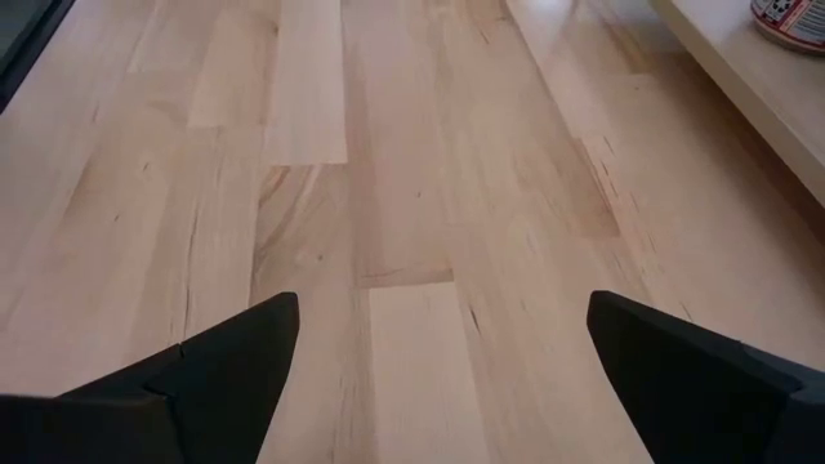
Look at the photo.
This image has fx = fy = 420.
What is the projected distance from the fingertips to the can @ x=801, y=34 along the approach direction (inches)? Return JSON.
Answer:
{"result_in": 6.6}
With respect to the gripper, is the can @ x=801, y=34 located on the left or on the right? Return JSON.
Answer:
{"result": "right"}
